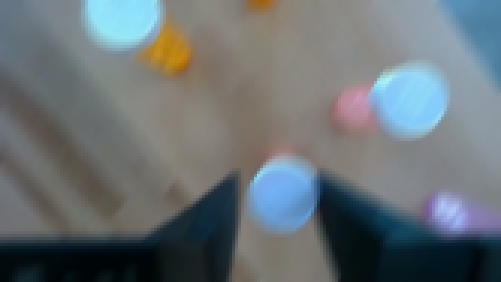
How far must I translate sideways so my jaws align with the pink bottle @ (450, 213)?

right: 109 millimetres

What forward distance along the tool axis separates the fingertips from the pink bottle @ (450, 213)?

33 millimetres

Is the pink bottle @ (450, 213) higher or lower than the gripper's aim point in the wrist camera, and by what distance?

down: 40 millimetres

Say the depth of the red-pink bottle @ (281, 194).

96 millimetres

